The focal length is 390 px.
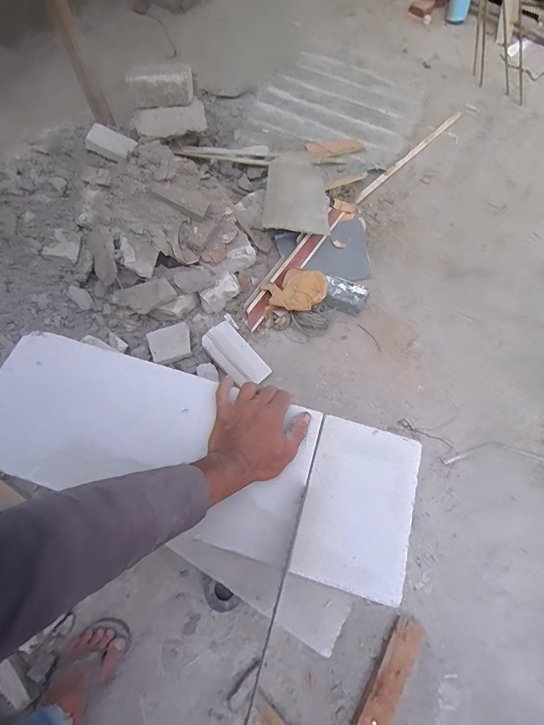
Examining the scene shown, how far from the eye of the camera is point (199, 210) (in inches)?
42.73

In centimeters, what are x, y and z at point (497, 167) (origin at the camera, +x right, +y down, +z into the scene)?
(82.6, -71.2, 141.9)

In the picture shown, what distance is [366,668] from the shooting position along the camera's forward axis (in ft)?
2.69

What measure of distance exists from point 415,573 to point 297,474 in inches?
23.86

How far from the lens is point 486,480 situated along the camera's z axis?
97.5cm

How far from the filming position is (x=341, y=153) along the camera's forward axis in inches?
54.80

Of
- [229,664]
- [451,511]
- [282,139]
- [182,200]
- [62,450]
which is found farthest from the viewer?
[282,139]

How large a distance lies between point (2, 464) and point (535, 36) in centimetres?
251.2

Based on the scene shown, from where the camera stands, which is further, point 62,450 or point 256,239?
point 256,239

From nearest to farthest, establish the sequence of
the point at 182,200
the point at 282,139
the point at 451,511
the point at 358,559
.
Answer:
the point at 358,559
the point at 451,511
the point at 182,200
the point at 282,139

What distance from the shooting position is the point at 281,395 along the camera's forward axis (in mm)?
529

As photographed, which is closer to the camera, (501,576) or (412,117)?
(501,576)

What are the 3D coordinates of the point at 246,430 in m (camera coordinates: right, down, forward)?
(-0.032, 0.084, 0.483)

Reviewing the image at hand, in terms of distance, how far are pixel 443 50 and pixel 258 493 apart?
2.08m

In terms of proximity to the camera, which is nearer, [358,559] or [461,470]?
[358,559]

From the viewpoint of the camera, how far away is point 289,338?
112.8 centimetres

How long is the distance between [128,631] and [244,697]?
0.915 ft

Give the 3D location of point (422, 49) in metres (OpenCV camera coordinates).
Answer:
(0.657, -1.366, 1.692)

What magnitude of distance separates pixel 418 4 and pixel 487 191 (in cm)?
113.5

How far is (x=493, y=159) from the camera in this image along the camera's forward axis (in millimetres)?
1437

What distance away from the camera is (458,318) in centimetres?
117.7

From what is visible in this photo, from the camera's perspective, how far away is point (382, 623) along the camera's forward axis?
849 mm

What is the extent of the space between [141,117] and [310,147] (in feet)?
1.95
